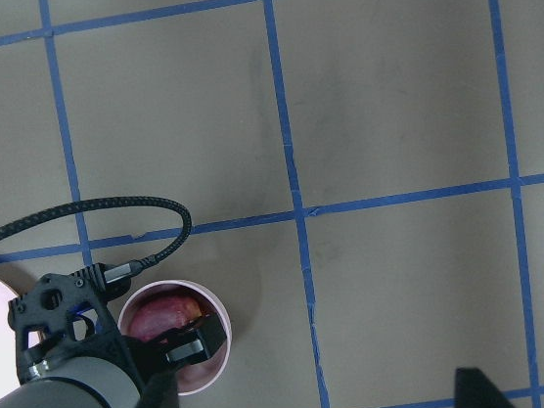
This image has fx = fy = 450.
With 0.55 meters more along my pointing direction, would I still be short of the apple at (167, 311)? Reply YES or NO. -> NO
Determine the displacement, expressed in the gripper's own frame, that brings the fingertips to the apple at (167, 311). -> left by 0.129 meters; down by 0.070 meters; forward by 0.297 meters
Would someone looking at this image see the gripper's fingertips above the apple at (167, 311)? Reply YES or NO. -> NO
